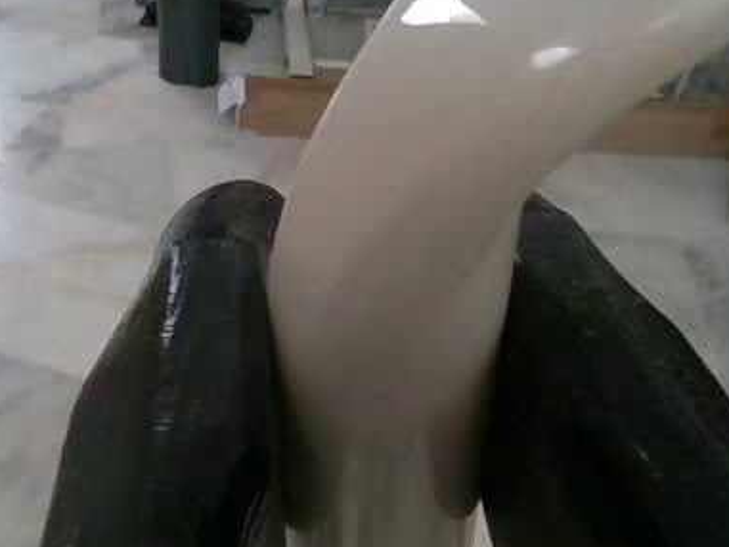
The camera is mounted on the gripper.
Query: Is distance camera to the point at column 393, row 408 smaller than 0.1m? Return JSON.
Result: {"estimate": true}
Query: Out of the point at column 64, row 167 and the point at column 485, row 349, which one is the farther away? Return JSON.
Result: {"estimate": "point at column 64, row 167"}
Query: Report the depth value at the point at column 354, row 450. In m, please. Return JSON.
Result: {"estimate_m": 0.070}
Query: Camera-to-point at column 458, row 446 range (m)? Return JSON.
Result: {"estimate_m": 0.072}
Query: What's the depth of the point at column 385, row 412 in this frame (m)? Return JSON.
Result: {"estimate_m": 0.067}
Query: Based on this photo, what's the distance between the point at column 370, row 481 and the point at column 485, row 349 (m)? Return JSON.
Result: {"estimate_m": 0.017}
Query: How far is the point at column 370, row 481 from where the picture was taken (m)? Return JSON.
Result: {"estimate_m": 0.073}
